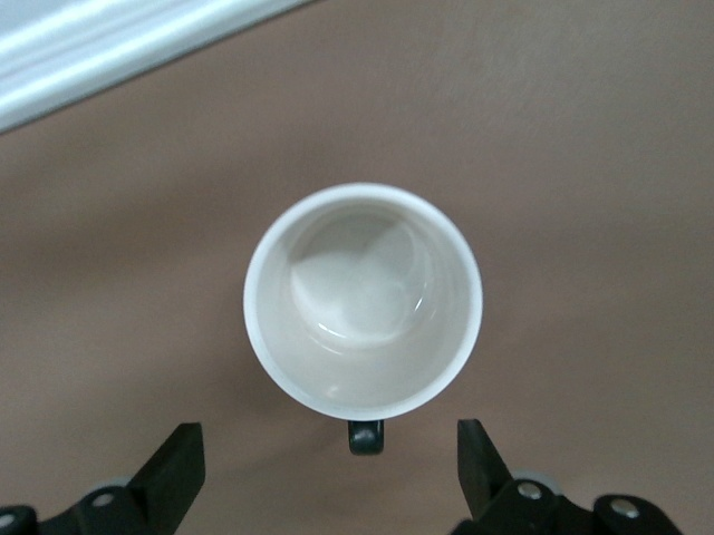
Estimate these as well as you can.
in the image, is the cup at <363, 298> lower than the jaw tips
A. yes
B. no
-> B
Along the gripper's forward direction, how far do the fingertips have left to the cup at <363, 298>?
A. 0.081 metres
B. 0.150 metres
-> A
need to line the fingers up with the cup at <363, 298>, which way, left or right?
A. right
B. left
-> A
